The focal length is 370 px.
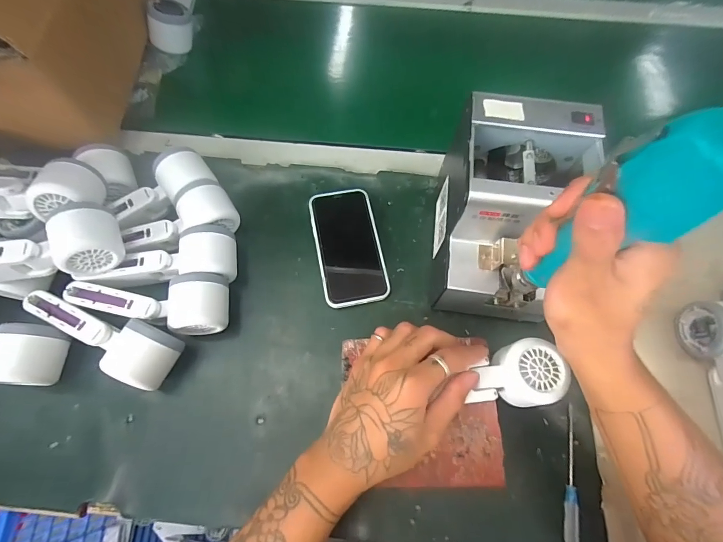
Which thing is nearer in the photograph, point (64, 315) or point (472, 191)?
point (472, 191)

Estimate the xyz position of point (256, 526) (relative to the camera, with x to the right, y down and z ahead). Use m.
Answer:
(-0.079, 0.192, 0.280)

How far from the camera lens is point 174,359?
0.38m

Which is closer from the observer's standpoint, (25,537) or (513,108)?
(513,108)

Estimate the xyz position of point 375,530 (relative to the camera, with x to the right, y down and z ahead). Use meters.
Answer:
(0.013, 0.255, 0.365)

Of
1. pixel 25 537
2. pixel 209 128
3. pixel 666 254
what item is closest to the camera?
pixel 666 254

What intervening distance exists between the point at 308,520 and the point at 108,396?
252 millimetres

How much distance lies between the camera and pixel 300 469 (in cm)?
29.5

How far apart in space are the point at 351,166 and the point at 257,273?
0.606 ft

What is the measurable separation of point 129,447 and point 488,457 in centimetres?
34.5

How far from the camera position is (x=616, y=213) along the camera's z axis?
0.19 metres

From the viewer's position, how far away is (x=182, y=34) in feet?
1.88

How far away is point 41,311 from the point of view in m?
0.38

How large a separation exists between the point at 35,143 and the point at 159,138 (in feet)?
0.46

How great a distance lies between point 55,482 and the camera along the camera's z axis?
354 mm

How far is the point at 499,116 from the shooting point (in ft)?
1.11

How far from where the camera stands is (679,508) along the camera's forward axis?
9.79 inches

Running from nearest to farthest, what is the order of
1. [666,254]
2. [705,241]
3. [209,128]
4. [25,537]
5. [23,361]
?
[666,254]
[23,361]
[705,241]
[209,128]
[25,537]

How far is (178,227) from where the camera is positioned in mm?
415

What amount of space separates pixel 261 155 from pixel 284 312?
211 millimetres

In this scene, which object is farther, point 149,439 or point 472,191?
point 149,439

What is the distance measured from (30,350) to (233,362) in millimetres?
181

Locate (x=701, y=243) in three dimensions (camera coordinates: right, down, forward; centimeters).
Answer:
(41.6, -3.4, 45.5)
